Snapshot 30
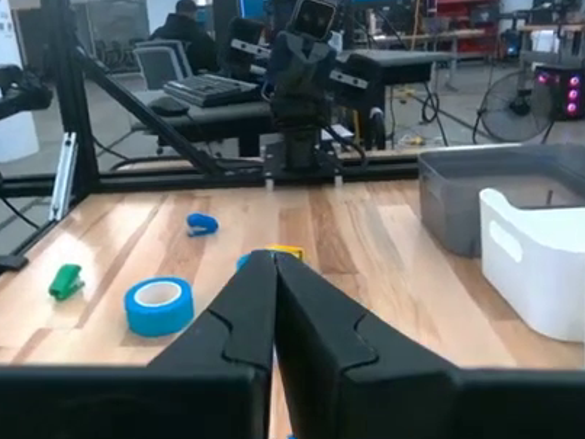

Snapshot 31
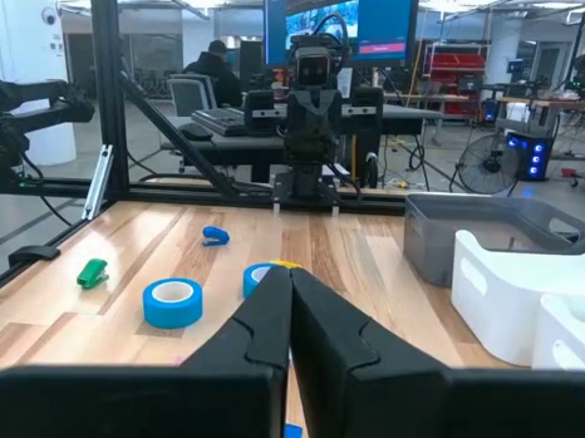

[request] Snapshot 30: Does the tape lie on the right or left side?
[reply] Left
